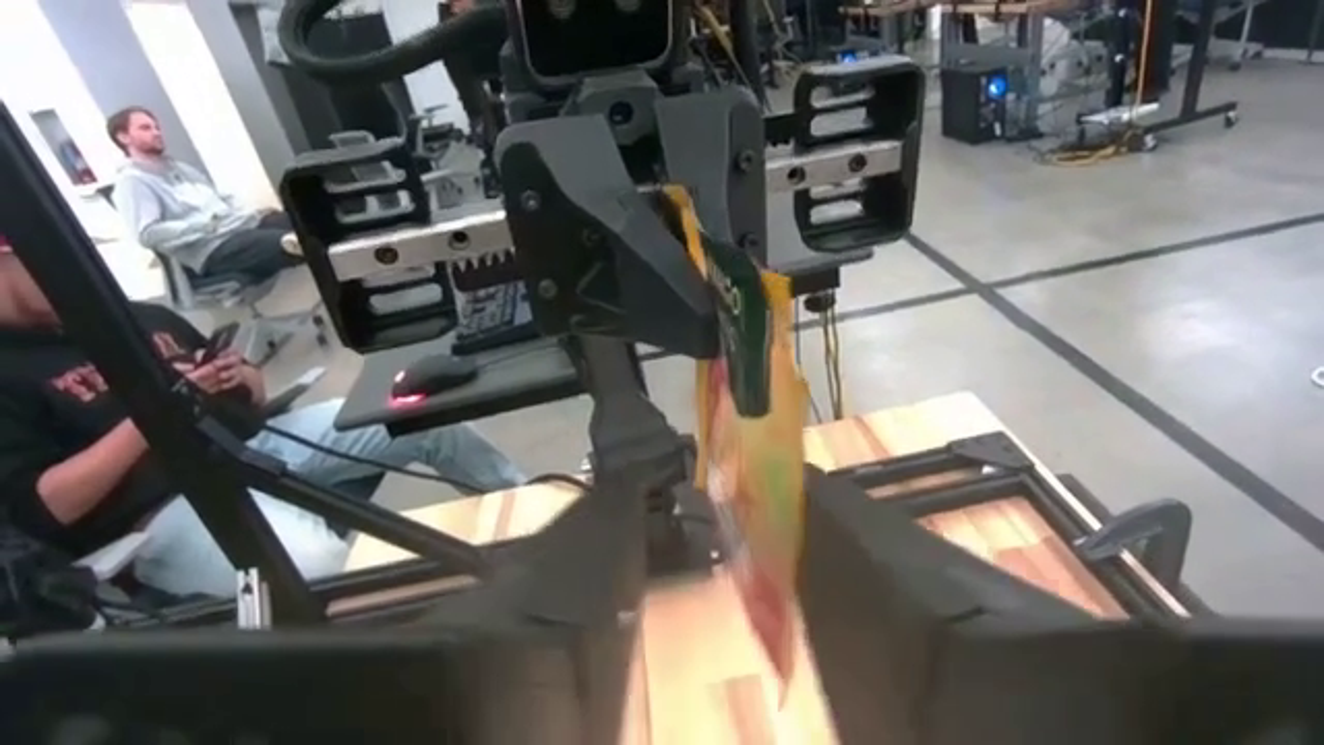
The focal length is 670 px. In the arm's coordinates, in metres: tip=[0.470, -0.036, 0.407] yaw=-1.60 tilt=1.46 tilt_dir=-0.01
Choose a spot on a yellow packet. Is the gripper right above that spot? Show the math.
Yellow packet: at (751, 520)
Spot straight below the gripper: (728, 534)
Gap right in the picture ~ 0.004 m
Gap up in the picture ~ 0.002 m
Picture right, in the arm's axes = (cos(yaw), sin(yaw)) = (cos(-1.60), sin(-1.60)) = (-0.029, -1.000)
Picture up, in the arm's axes = (-sin(yaw), cos(yaw)) = (1.000, -0.029)
Move = gap right * picture right + gap up * picture up = 0.004 * (-0.029, -1.000) + 0.002 * (1.000, -0.029) = (0.002, -0.004) m
New position = tip + move = (0.470, -0.036) + (0.002, -0.004) = (0.472, -0.040) m
Distance to move = sqrt(0.002**2 + (-0.004)**2) = 0.004 m
Lined up (within 0.02 m)? 0.004 < 0.02, so yes
